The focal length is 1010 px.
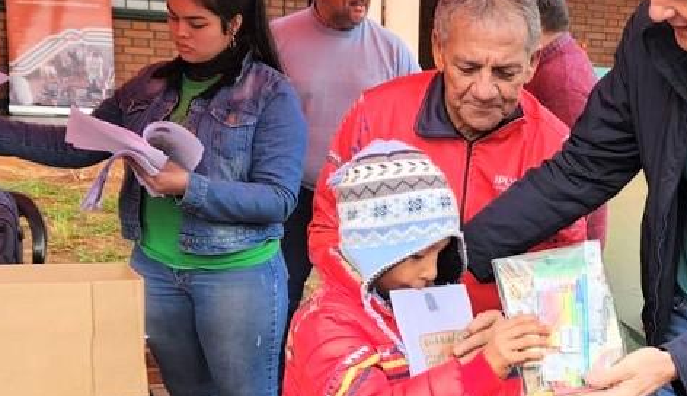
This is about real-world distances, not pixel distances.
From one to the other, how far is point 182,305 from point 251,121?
527 mm

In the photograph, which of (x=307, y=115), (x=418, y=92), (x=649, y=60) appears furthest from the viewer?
(x=307, y=115)

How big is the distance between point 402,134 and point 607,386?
938 mm

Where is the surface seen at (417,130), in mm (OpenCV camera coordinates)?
(167, -152, 2280)

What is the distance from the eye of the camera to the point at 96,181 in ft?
8.34

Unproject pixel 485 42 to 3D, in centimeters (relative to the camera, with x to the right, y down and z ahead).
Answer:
(30, -32, 211)

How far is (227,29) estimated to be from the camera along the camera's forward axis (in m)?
2.84

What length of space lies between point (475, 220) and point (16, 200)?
2449 mm

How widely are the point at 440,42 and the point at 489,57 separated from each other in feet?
0.52

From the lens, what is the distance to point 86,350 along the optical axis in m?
2.12

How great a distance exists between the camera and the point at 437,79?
234 cm

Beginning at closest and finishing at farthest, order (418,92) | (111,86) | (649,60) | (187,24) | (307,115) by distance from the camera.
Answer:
(649,60) < (418,92) < (187,24) < (307,115) < (111,86)

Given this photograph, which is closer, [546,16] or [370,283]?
[370,283]

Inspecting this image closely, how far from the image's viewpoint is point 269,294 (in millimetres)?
2820

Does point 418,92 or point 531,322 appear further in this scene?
point 418,92

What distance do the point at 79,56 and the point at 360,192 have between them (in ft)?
30.6

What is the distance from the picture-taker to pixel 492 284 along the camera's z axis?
2.13m

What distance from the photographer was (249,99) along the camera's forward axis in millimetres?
2811

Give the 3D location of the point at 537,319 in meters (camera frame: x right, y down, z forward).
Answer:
(0.30, 0.19, 1.52)

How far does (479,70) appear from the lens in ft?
6.96

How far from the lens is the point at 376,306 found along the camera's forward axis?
5.75 feet

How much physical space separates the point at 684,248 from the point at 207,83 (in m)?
1.48

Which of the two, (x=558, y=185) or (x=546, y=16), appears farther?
(x=546, y=16)
